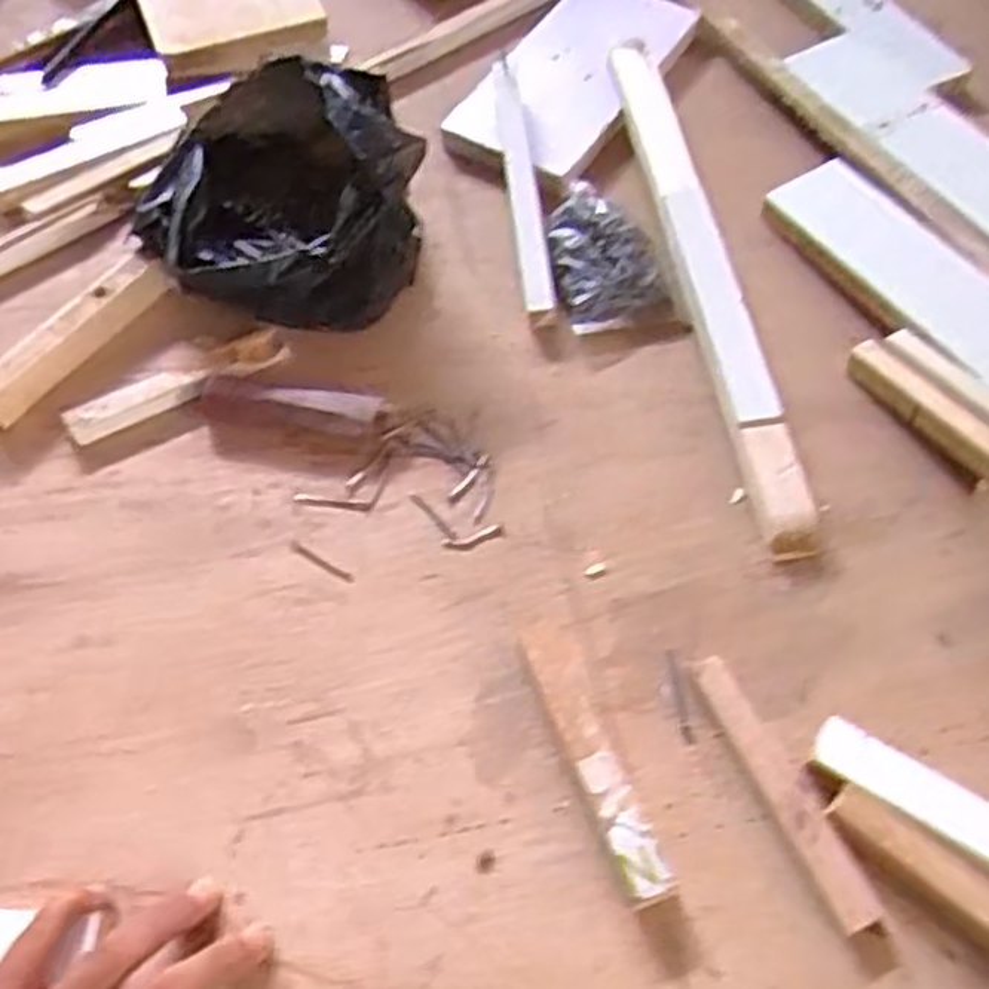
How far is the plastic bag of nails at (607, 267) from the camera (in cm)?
64.7
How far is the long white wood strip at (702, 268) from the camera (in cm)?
62.7
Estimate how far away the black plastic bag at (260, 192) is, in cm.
62.1
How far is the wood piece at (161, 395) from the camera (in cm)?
60.1
